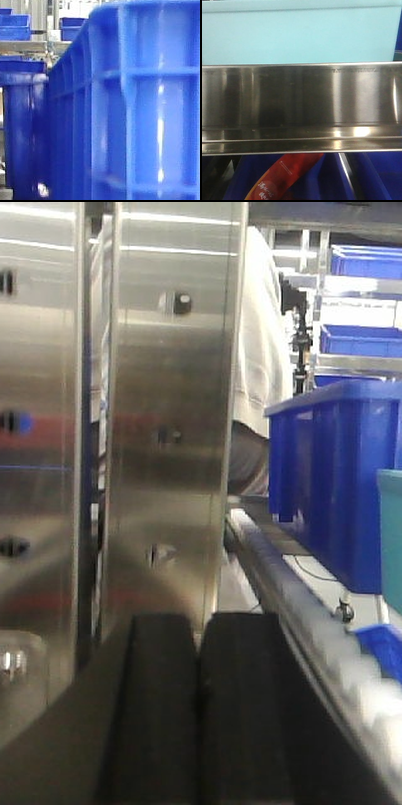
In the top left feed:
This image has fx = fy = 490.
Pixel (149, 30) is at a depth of 23 centimeters.
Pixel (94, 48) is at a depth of 26 centimeters.
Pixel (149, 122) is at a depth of 23 centimeters.
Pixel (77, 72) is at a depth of 32 centimeters.
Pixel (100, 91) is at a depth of 26 centimeters.
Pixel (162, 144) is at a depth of 24 centimeters.
